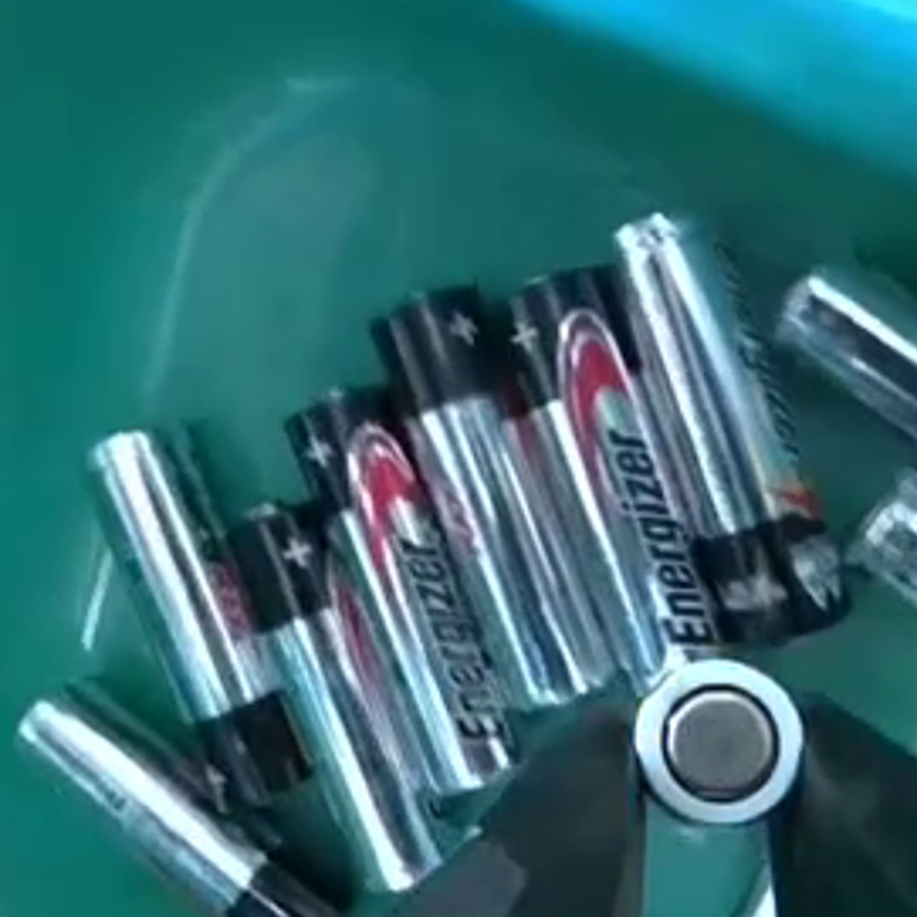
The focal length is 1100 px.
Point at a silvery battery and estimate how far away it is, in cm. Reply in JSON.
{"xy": [499, 529], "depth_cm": 12.4}
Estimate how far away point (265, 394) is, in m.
0.139
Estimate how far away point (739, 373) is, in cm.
11.6
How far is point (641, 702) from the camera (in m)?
0.092
